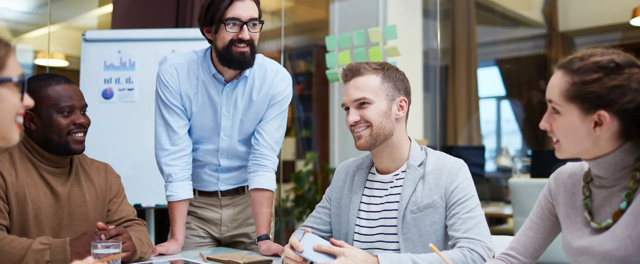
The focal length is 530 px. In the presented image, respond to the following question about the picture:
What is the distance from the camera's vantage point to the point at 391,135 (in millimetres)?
1768

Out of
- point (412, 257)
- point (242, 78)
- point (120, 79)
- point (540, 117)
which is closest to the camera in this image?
point (412, 257)

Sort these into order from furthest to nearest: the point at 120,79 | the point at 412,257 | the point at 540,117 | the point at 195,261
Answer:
the point at 540,117, the point at 120,79, the point at 195,261, the point at 412,257

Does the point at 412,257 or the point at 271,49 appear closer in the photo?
the point at 412,257

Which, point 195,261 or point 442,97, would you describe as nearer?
point 195,261

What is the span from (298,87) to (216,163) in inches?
93.6

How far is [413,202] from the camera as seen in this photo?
1.67 metres

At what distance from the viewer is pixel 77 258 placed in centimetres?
169

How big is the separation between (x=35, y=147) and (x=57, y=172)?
117 millimetres

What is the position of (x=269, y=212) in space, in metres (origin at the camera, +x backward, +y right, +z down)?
(-2.22, -0.21, 0.33)

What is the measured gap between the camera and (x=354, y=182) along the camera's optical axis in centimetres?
185

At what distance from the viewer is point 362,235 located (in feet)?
5.74

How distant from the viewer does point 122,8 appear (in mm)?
3795

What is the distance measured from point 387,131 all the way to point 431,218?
1.03ft

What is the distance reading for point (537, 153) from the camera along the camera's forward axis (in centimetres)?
375

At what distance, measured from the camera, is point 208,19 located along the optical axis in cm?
234

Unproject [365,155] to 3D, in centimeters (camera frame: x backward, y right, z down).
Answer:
(-195, 17, 8)

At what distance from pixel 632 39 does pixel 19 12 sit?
4536 mm

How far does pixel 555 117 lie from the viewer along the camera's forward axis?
1.35m

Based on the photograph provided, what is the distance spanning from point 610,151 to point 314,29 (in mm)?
3499

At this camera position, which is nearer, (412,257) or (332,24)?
(412,257)

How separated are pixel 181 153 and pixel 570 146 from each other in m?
1.52

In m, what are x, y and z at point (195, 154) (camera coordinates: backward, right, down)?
(-2.34, -0.54, 0.10)
